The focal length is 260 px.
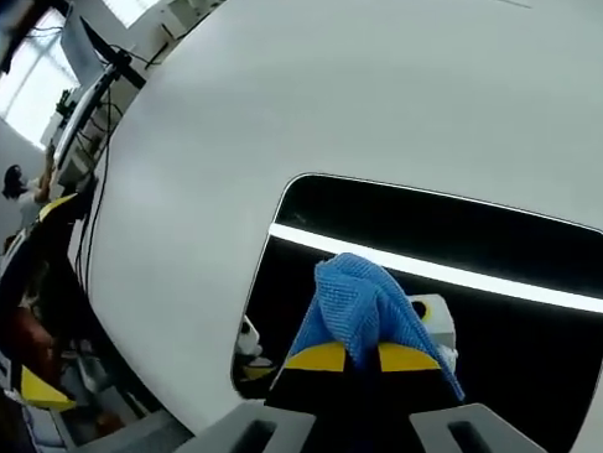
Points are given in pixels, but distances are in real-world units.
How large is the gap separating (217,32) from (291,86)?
343mm

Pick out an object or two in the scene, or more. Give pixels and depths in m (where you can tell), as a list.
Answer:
- dark rectangular mirror [482,241]
- blue cleaning cloth [355,303]: 0.094 m

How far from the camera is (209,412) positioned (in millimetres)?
152

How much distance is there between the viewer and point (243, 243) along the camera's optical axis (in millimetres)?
182

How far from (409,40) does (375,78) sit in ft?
0.235

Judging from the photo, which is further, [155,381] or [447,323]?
[155,381]

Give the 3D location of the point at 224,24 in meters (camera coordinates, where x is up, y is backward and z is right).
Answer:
(0.405, -0.397, -0.178)

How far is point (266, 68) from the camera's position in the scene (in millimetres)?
249

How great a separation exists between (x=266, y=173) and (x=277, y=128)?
0.044 meters

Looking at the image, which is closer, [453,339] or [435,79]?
[453,339]

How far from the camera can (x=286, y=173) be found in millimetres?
186

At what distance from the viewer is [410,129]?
6.30 inches

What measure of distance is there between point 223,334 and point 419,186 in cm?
16.2

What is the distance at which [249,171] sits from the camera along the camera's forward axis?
0.201 m

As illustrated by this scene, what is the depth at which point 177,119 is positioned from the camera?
286 mm

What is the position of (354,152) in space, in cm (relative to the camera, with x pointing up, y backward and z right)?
(5.0, -17.0, 3.5)

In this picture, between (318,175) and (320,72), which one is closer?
(318,175)

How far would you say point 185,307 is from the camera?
0.187 meters
